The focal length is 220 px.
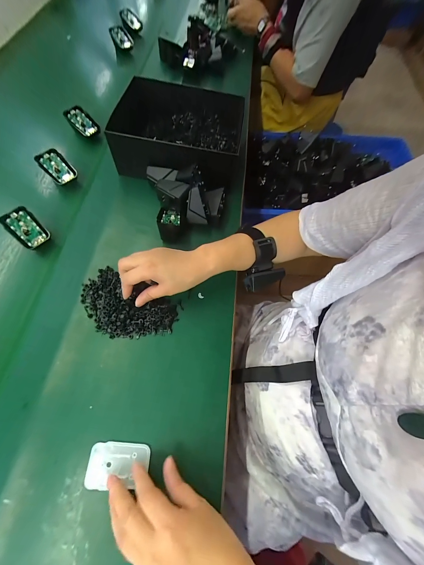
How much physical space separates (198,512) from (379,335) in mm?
237

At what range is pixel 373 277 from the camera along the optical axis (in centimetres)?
20.8

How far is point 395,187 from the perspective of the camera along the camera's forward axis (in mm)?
219

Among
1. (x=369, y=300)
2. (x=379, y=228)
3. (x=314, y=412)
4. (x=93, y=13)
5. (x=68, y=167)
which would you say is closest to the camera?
(x=369, y=300)

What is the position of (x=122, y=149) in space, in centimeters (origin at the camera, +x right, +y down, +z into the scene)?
(-15.9, -23.7, 40.1)

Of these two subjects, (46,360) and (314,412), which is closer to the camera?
(314,412)

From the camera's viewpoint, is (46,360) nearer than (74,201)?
Yes

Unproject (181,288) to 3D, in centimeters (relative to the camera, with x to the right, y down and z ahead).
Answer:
(-4.3, 0.8, 32.2)

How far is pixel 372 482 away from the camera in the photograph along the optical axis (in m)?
0.178

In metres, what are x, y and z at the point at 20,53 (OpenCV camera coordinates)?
(-0.895, -1.070, 1.050)

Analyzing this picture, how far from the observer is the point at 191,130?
477 millimetres

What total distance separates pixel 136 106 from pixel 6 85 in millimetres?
1455

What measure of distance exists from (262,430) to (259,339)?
13.9 centimetres

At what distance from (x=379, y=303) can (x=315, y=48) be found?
2.239 feet

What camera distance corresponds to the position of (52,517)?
246mm

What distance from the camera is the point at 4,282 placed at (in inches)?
13.89

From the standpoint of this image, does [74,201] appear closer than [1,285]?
No

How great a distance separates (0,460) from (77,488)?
99mm

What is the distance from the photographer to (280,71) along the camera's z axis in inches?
26.88

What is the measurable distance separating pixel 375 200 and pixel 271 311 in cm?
30.0

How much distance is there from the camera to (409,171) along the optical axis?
0.214 meters

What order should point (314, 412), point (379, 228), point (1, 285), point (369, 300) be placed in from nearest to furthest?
1. point (369, 300)
2. point (379, 228)
3. point (314, 412)
4. point (1, 285)

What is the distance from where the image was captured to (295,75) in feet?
2.091
